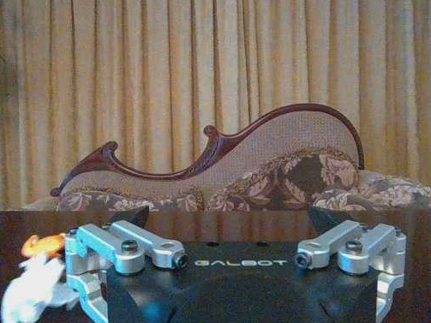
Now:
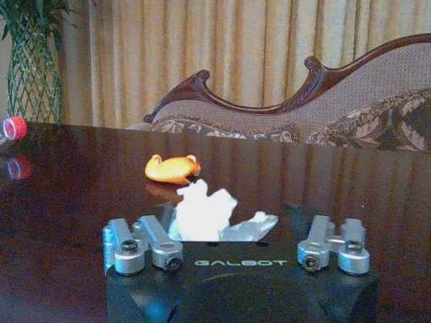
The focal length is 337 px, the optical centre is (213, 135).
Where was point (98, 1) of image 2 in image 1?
[1, 76]
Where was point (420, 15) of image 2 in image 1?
[297, 89]
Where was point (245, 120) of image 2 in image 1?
[153, 187]
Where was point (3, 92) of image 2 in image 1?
out of view
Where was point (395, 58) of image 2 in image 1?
[277, 125]
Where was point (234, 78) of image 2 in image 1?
[144, 146]
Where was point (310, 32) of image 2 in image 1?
[210, 103]
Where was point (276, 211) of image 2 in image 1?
hidden
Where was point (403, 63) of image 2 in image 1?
[284, 129]
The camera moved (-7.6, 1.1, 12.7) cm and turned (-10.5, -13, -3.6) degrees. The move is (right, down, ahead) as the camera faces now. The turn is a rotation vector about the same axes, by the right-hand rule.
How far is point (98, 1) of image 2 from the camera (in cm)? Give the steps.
Same point in image 1: (1, 76)
Lens distortion: small
Corrected for the turn = (1, 76) rotated by (10.5, 13, 3.6) degrees = (94, 9)
Parallax in y = 9 - 1 = 8 px, too small to triangulate
Depth by eye ≈ 247.9 cm
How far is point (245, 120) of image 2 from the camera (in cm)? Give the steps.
Same point in image 1: (153, 187)
Lens distortion: small
Corrected for the turn = (153, 187) rotated by (10.5, 13, 3.6) degrees = (229, 123)
Parallax in x = 229 - 245 = -16 px
Pixels from centre = 229 - 213 = 16 px
Depth = (focal length · move right - pixels from centre · move ahead) / parallax = (337 · (-7.6) - 16 · 12.7) / (-16) = (-2561.2 - 203.2) / (-16) = -2764.4 / (-16) = 172.8 cm
